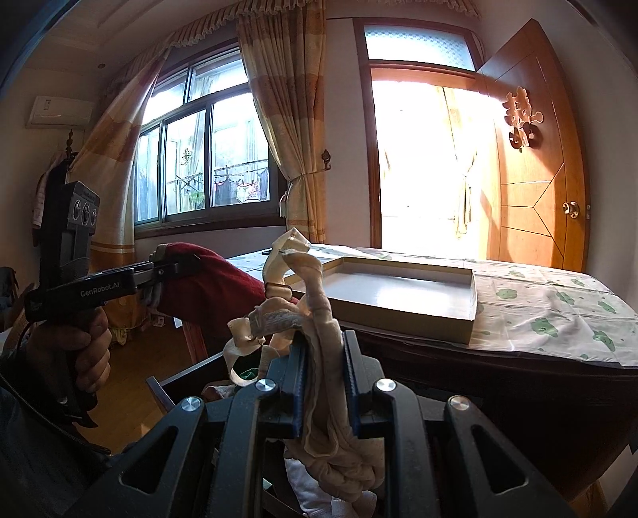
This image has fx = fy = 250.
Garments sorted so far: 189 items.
Need depth of the spot at (250, 397) from the camera. Answer in centimeters. Roughly is fine. Format: JSON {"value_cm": 7}
Report the depth value at the open drawer at (180, 379). Answer in centimeters. Roughly is fine. Format: JSON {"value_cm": 30}
Depth to the spot at (305, 134), please. Answer in centimeters. Roughly is fine. Format: JSON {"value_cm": 125}
For the red cloth at (215, 287) and the beige lacy underwear at (319, 319), whose distance to the camera is larger? Format: JSON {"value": "red cloth"}
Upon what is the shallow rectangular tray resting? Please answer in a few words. On the table covered with a patterned cloth.
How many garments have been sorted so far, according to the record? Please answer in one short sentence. A total of 189 items have been sorted so far.
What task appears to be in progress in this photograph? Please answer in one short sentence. Garments are being picked up and sorted with hand-held grippers.
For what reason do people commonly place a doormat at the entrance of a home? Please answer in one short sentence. A doormat allows people to wipe dirt and moisture from their shoes before entering.
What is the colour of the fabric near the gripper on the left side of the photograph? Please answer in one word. Red
